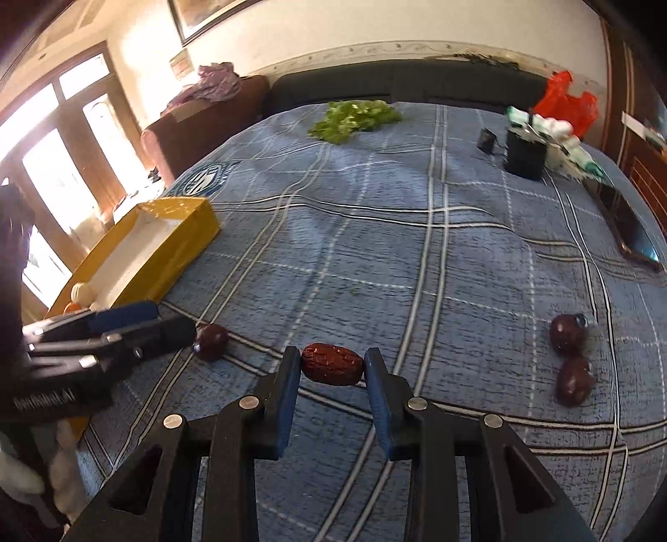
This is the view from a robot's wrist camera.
Input: For this image, determine the depth of pixel (312, 463). No need to be exact.
Output: 0.11 meters
Input: What's the camera's distance to pixel (354, 321)? No need to be exact.
Output: 0.16 meters
Input: Pixel (244, 347) or pixel (219, 271), which one's closer?
Output: pixel (244, 347)
Input: Which is closer to the camera if you compare pixel (307, 429) and pixel (489, 181)?
Output: pixel (307, 429)
